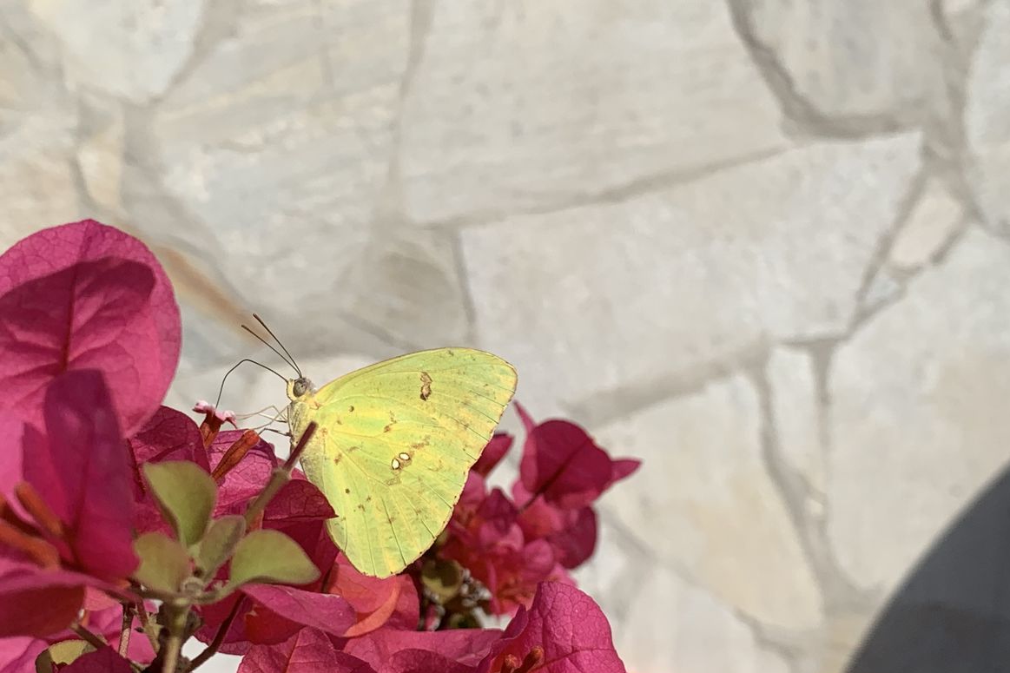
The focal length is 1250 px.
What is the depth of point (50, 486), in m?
0.152
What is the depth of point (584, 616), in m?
0.185
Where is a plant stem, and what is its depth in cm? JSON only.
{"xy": [168, 668], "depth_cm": 15.1}
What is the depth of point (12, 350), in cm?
16.3
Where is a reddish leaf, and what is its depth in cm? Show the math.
Location: (83, 475)
Edge pixels: (63, 375), (106, 577)
Span in pixels = sqrt((106 - 63)**2 + (577 - 375)**2) = 207 px
Real span ~ 2.4 cm
Distance from the camera = focal length * real span / span in pixels = 1250 * 2.4 / 207 = 14.5 cm
